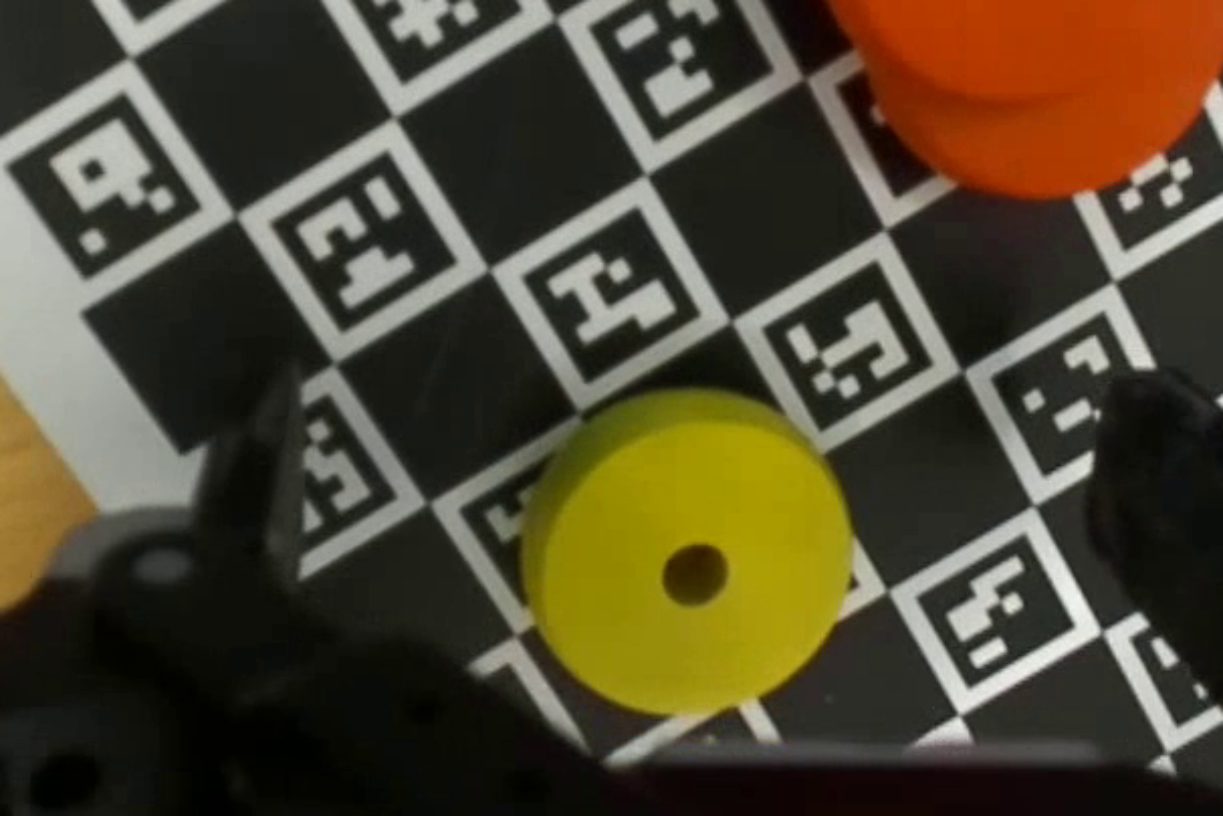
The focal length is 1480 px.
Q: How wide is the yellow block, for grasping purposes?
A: 36 millimetres.
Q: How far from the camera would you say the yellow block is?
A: 160 millimetres.
